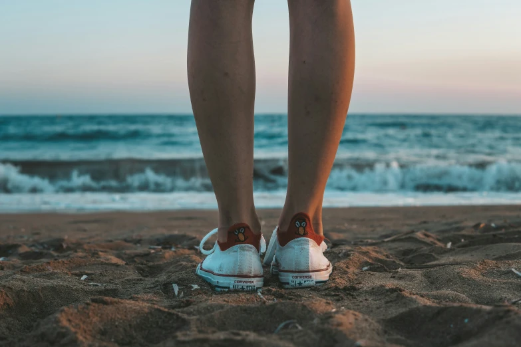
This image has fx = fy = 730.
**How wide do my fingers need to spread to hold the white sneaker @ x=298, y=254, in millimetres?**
93 millimetres.

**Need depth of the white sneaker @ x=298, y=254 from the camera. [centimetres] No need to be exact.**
104 centimetres.

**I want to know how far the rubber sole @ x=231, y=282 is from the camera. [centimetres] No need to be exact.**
103 centimetres.

